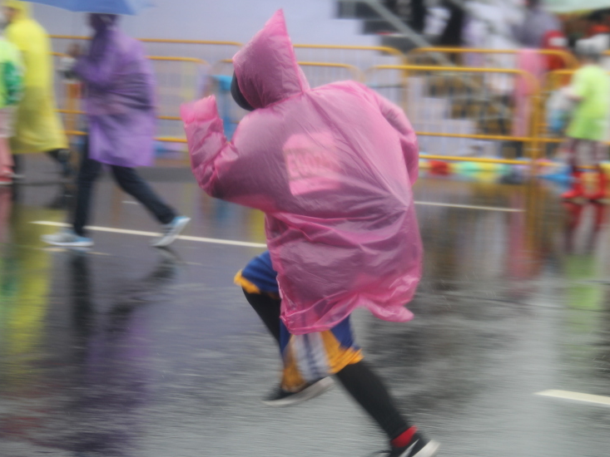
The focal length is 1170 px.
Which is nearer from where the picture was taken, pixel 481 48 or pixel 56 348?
pixel 56 348

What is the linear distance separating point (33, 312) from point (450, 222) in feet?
17.1

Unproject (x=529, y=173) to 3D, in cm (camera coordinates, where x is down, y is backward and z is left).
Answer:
(-72, -1539, -294)

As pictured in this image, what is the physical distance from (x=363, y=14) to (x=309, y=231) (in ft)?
47.6

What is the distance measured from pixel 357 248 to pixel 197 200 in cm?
800

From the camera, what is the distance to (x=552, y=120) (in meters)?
15.2

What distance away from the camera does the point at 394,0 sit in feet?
60.0

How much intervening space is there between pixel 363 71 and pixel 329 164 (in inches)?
511

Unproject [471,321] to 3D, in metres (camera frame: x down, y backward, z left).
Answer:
(0.52, -6.50, -0.92)

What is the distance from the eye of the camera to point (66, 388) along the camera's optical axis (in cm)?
488

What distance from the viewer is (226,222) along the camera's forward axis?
10.2m

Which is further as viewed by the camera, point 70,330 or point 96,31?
point 96,31

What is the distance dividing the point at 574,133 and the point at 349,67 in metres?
4.37

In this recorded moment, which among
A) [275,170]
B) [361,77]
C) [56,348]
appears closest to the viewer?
[275,170]

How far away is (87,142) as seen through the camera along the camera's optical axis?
8409 millimetres

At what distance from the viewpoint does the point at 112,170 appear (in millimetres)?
8544

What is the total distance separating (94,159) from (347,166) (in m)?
4.80

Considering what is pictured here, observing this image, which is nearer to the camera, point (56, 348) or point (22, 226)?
point (56, 348)

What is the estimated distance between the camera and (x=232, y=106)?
645 inches

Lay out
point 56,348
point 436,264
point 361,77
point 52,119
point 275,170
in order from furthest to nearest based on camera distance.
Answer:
point 361,77, point 52,119, point 436,264, point 56,348, point 275,170

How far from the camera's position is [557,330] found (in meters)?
6.34

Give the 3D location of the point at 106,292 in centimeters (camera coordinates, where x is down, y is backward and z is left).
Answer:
(39, -697, 118)

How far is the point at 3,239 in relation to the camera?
868 centimetres
